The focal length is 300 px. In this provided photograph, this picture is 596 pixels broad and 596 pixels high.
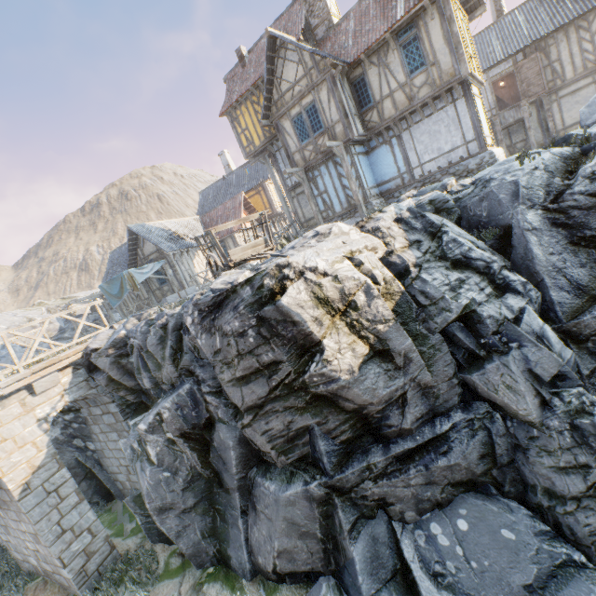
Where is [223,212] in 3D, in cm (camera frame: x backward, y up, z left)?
(-2655, 759, 660)

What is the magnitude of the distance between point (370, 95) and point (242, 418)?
14.9 m

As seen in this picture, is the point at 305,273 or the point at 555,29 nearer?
the point at 305,273

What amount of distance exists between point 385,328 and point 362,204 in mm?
10127

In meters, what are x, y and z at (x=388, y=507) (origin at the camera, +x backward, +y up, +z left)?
(-6.37, -4.47, -1.94)

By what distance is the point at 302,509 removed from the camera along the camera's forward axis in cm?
640

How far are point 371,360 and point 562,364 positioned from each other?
11.7 ft

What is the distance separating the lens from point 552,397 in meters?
5.88

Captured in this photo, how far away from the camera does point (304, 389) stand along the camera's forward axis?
6.34 meters

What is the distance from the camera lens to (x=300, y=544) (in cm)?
659

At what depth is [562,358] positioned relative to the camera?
6309 mm

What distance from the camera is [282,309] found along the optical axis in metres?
5.80

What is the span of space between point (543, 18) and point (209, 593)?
30.3 metres

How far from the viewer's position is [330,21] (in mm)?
15516

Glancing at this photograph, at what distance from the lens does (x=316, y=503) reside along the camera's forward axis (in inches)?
250

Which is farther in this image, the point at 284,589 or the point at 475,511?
the point at 284,589

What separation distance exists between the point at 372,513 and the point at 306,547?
166 centimetres

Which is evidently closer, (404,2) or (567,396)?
(567,396)

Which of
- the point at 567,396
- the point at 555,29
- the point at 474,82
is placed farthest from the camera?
the point at 555,29

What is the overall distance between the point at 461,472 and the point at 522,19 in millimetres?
26252

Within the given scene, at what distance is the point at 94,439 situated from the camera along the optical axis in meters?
11.5

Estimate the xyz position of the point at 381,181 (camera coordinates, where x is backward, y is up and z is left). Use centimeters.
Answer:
(-1564, 613, -437)

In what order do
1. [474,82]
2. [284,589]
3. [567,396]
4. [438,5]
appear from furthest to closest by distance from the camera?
[474,82] > [438,5] > [284,589] > [567,396]
